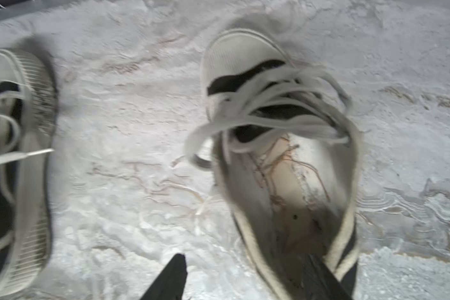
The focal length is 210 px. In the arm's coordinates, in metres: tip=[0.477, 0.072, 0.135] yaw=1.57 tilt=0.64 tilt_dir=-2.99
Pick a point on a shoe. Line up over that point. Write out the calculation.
Shoe: at (3, 118)
Where the gripper would land: (260, 220)
Gap right in the image ≈ -0.282 m
Gap up in the image ≈ 0.097 m
Image right, in the arm's axes = (cos(yaw), sin(yaw)) = (cos(1.57), sin(1.57)) = (0.001, 1.000)
Image up, in the arm's axes = (-sin(yaw), cos(yaw)) = (-1.000, 0.001)
Move = gap right × image right + gap up × image up = -0.282 × (0.001, 1.000) + 0.097 × (-1.000, 0.001) = (-0.097, -0.282) m
Goal = tip + move = (0.477, 0.072) + (-0.097, -0.282) = (0.380, -0.210) m
Distance to move = √((-0.097)² + (-0.282)²) = 0.298 m
Already lined up (within 0.02 m)? 0.298 ≥ 0.02, so no
